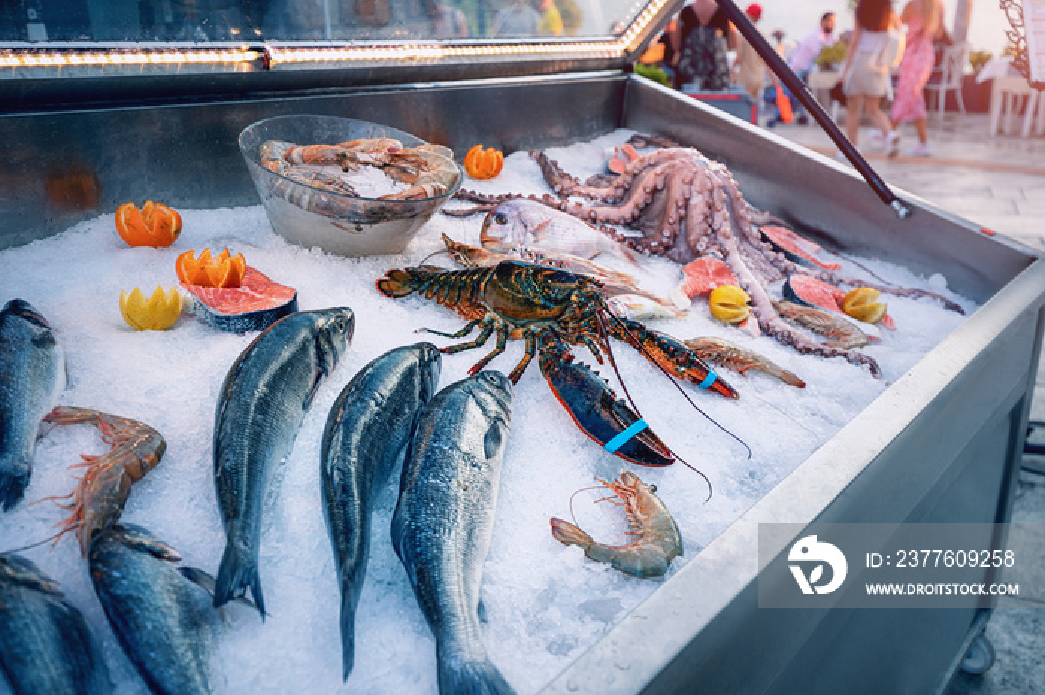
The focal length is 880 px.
(1) Between the prawn near column 106, row 470 and the salmon steak near column 242, row 303, which is at greater depth?
Solution: the salmon steak
(2) Checking: how far is the spot at column 700, row 528 from my camera right now, in centimeters?
Solution: ~81.0 cm
(3) What is the depth value of the lobster near column 553, row 336, in centimeters?
Solution: ~97.5 cm
(4) how far apart the prawn near column 106, row 470 and the salmon steak near column 242, row 303
Give it in centimeters.
Solution: ~28.6 cm
(5) What's the distance from my viewpoint to the spot at column 762, row 545, in centimeters?
Solution: ~69.0 cm
